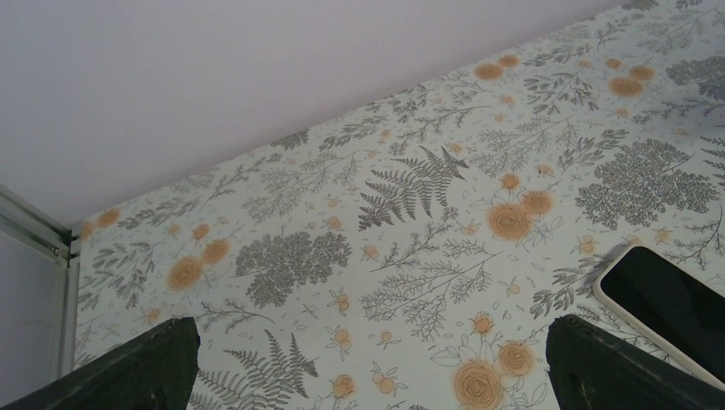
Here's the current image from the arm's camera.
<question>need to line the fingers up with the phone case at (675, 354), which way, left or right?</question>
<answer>right</answer>
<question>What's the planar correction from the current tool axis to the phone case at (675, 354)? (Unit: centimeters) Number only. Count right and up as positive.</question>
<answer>[25.2, -16.7]</answer>
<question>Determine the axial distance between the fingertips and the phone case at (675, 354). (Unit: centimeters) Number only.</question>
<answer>15.2</answer>
